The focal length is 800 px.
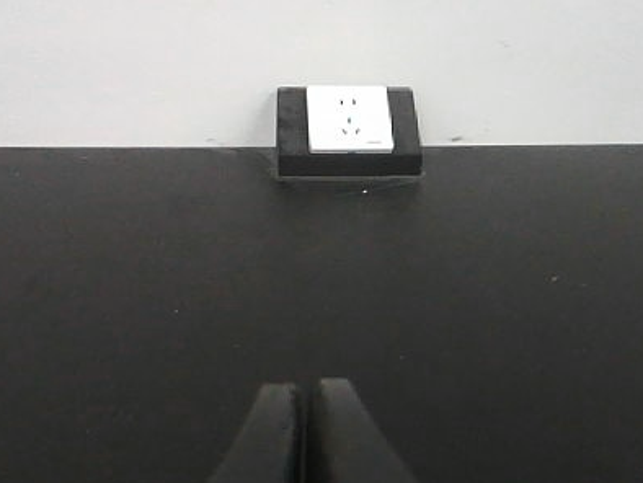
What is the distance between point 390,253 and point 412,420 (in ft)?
0.697

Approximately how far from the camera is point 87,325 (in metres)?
0.556

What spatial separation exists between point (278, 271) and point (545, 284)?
0.207 m

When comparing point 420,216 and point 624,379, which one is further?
point 420,216

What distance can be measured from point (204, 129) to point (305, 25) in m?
0.157

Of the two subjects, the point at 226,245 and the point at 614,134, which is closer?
the point at 226,245

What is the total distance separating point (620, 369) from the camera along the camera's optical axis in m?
0.527

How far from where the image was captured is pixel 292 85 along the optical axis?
2.823ft

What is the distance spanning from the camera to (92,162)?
828 millimetres

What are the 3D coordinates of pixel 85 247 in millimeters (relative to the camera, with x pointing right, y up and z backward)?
(-195, -5, -661)

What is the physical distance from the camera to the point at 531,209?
74.9 centimetres

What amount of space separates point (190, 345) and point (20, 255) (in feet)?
0.646

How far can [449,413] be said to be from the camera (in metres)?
0.482

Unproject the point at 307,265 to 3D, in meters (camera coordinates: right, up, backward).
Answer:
(-0.011, -0.019, -0.642)

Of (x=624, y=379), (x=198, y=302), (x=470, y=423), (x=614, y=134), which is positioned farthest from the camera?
(x=614, y=134)

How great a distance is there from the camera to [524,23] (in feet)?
2.789

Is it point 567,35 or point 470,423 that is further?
point 567,35

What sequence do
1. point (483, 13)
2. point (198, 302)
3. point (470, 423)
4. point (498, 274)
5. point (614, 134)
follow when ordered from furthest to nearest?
point (614, 134) > point (483, 13) > point (498, 274) > point (198, 302) > point (470, 423)

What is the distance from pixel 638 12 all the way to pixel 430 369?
533mm

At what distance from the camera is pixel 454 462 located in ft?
1.455

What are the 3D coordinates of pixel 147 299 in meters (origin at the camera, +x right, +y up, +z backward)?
(-0.127, -0.043, -0.588)

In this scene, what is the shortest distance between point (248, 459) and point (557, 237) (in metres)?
0.645

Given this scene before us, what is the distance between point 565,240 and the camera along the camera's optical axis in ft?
2.280
